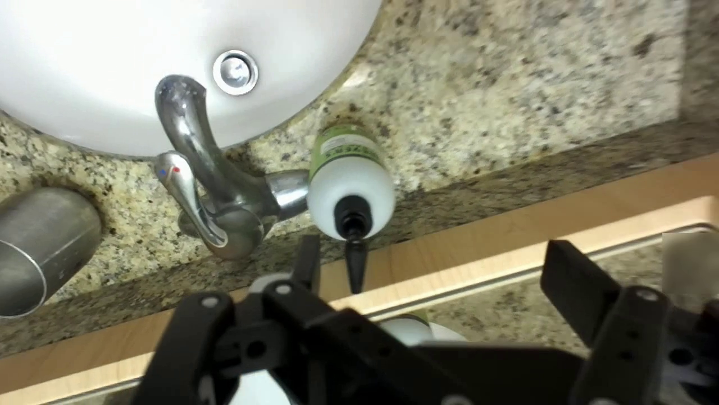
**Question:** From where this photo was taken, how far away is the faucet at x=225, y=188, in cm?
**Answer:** Its depth is about 35.8 centimetres.

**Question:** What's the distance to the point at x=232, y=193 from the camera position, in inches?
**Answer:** The depth is 14.4 inches.

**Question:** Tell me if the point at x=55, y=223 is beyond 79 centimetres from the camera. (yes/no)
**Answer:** no

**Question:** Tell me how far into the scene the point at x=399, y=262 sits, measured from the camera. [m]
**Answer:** Estimated at 0.340 metres.

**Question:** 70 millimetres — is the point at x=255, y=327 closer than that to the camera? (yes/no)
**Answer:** no

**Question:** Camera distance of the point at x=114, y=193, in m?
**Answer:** Looks like 0.417 metres.

